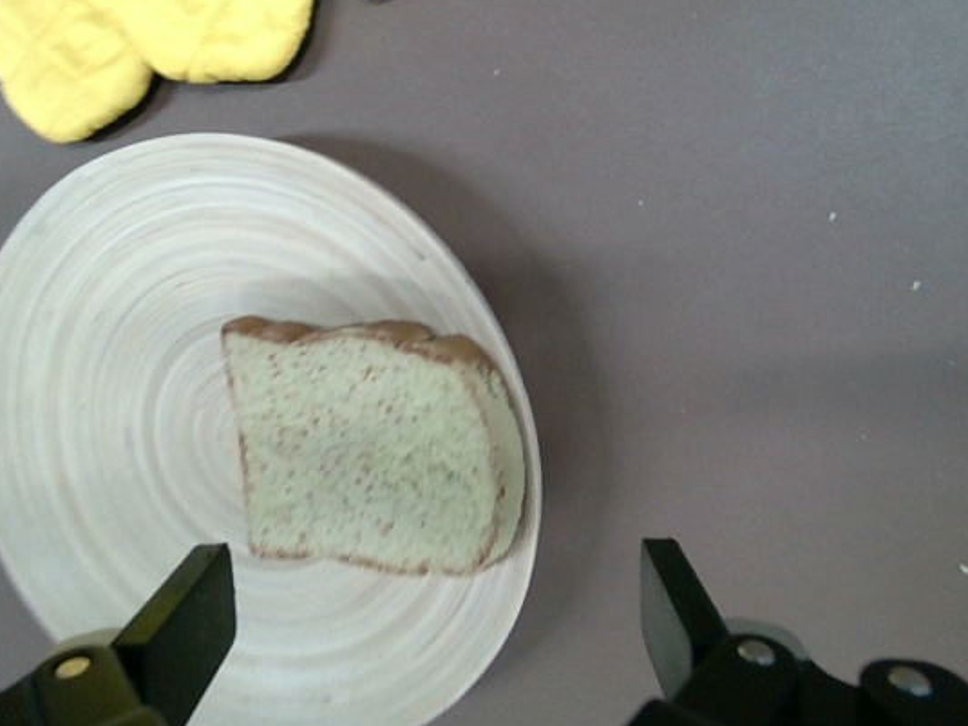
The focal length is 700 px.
How far forward until the jaws are level with the plate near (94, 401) (centimeters)?
=> About 19.6 centimetres.
Is the gripper lined up with the bread to within 1.8 centimetres? Return a boolean.
=> False
Looking down from my wrist, is the plate off to my left? Return a boolean.
=> True
